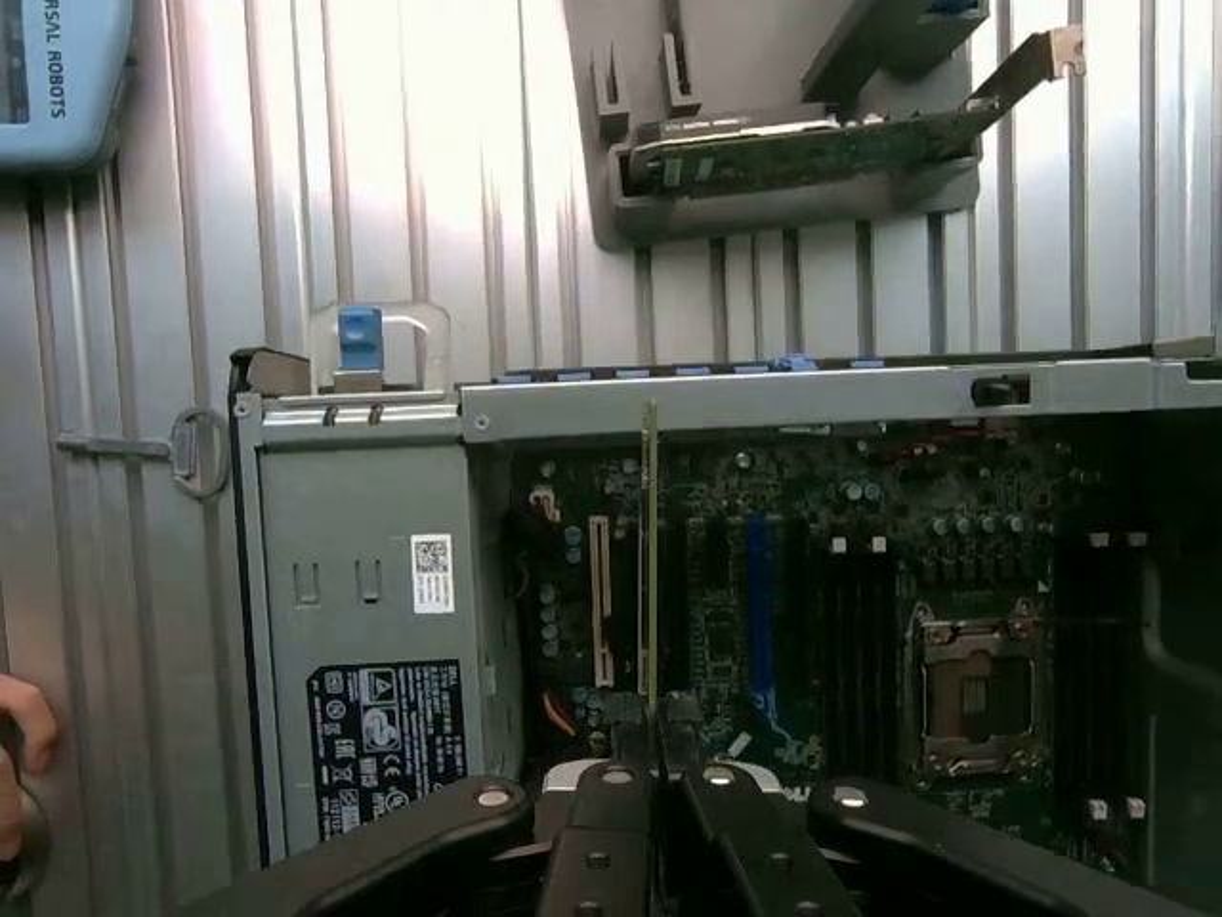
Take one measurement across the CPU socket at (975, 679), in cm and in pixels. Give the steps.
Actual size ≈ 8.4 cm
Edges: (974, 619), (979, 774)
Size in pixels = √((979 - 974)² + (774 - 619)²) = 155 px
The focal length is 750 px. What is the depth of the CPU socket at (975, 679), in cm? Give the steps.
Distance = focal length · actual size / size in pixels = 750 · 8.4 / 155 = 40.6 cm
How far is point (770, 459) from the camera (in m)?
0.392
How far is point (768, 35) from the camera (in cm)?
38.7
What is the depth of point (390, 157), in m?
0.395
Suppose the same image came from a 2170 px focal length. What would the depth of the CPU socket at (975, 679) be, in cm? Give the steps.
Distance = focal length · actual size / size in pixels = 2170 · 8.4 / 155 = 117.6 cm
